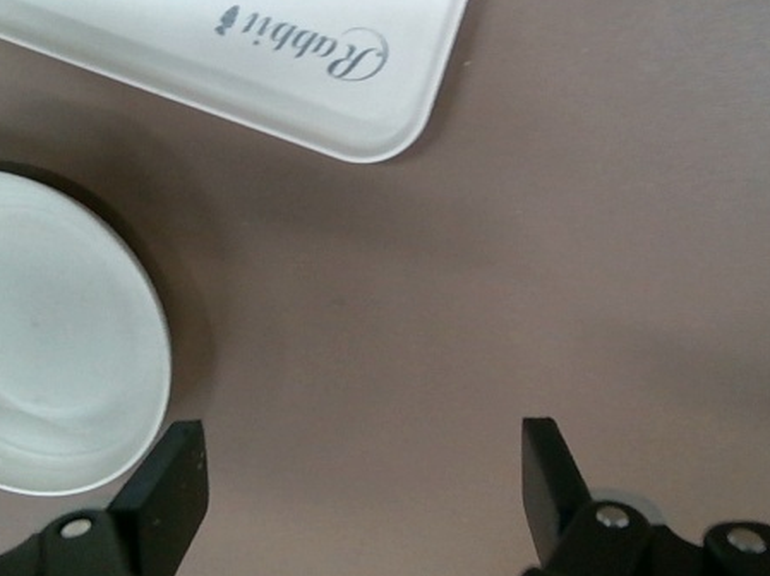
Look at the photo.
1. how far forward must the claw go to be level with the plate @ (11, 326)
About 0.230 metres.
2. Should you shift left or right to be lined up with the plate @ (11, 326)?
Left.
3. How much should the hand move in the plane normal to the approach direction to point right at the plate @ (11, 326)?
Left: 0.224 metres and down: 0.043 metres.
